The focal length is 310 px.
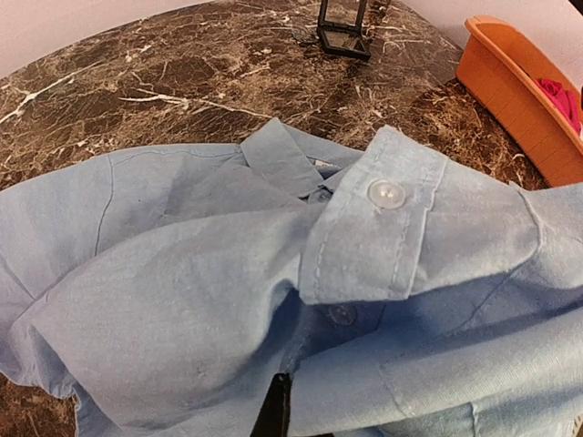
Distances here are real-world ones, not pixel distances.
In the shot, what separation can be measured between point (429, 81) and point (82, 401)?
56.1cm

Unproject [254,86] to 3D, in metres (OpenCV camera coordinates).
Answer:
(-0.033, -0.150, 0.331)

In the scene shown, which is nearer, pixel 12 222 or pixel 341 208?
pixel 341 208

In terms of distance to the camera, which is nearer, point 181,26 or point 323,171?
point 323,171

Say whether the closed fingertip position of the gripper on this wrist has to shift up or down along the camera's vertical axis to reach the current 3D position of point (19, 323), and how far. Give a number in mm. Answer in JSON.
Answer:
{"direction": "down", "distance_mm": 22}

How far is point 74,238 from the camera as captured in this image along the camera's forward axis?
0.208m

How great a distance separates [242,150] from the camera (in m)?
0.277

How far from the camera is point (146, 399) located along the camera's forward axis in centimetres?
13.7

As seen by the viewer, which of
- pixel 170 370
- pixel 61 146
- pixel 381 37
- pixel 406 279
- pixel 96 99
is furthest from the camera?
pixel 381 37

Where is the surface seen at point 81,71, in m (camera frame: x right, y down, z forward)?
(-0.251, -0.184, 0.302)

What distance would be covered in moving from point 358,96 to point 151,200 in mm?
269

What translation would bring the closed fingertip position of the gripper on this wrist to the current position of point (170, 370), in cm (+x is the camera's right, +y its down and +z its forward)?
(-5.8, 2.0, 4.1)

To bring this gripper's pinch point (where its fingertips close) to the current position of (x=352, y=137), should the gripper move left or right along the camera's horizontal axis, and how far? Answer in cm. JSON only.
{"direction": "right", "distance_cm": 7.1}

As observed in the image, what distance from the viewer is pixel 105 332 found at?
139 mm

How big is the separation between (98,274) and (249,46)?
33.8 cm

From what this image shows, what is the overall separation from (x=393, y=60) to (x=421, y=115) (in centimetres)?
12.0

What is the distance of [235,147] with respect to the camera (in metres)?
0.278

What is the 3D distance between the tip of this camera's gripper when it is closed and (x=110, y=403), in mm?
120

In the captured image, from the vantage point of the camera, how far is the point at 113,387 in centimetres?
13.4

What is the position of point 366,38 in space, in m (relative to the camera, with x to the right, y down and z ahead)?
(0.134, -0.292, 0.436)

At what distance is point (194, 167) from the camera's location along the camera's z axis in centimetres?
25.7

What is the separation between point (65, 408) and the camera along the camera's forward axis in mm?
161

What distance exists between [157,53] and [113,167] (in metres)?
0.191

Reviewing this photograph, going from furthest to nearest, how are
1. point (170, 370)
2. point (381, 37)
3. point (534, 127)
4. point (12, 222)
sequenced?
point (381, 37) → point (534, 127) → point (12, 222) → point (170, 370)

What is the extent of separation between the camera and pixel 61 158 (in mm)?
248

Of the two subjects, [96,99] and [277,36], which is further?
[277,36]
